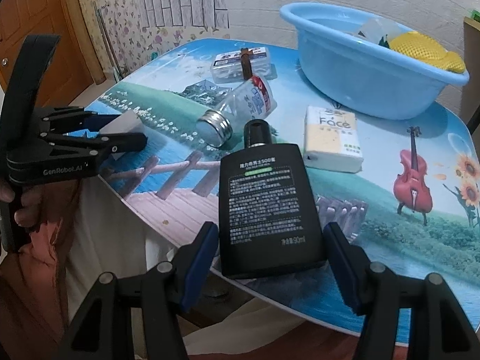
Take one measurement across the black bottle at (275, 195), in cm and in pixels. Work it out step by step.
True size ≈ 5.8 cm
Opposite edges: (219, 203), (311, 191)
Size in pixels = sqrt((311 - 219)^2 + (203 - 191)^2) = 93 px
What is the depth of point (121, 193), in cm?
15.5
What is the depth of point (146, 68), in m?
0.319
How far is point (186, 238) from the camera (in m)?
0.135
